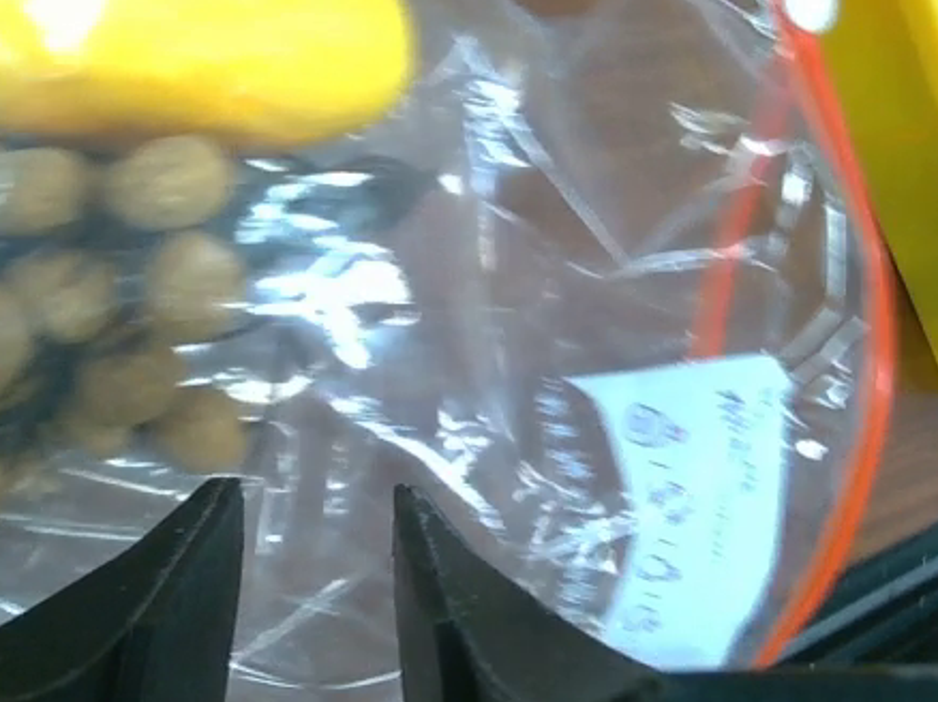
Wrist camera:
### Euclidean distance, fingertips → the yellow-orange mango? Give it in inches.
About 3.9in

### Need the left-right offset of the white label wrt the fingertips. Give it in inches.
Right 3.4in

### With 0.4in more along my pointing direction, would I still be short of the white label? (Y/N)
Y

